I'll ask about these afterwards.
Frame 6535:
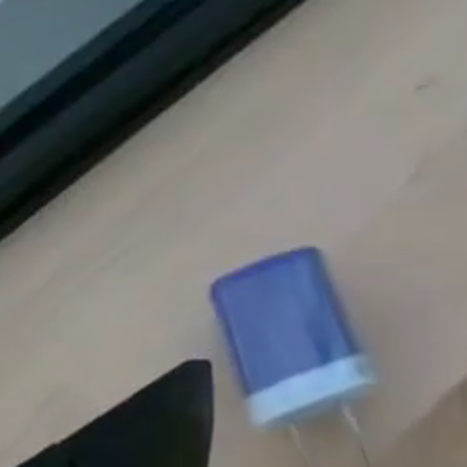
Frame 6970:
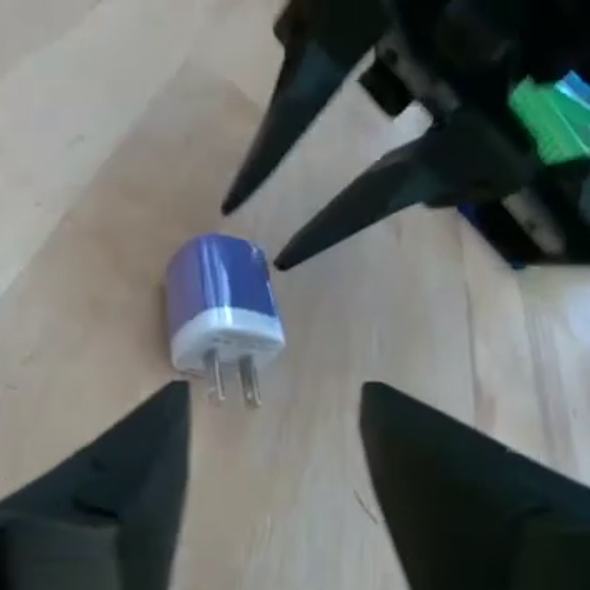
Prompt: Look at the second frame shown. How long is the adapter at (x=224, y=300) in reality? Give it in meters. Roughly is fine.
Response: 0.05 meters

